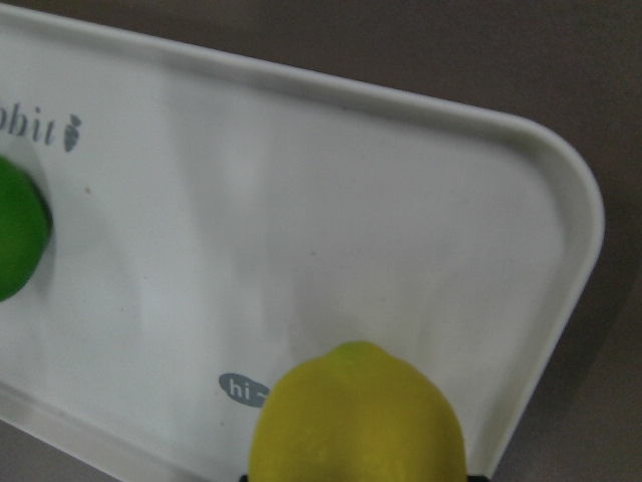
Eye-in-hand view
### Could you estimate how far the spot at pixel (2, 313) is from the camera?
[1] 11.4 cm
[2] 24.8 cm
[2]

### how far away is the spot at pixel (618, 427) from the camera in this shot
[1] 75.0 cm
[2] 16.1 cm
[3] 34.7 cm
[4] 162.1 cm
[2]

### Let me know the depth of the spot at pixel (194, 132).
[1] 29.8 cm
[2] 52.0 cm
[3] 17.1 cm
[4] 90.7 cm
[3]

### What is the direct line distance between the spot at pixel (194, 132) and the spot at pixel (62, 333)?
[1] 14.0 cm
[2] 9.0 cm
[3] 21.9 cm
[1]

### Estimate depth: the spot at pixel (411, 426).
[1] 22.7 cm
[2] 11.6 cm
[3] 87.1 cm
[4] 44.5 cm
[2]

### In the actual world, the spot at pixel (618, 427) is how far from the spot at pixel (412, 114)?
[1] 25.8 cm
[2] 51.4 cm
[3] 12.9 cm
[3]

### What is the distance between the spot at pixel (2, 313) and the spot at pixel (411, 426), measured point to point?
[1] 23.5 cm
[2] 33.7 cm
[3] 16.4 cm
[1]

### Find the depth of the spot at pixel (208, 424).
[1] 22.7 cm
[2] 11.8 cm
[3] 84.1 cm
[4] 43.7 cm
[1]

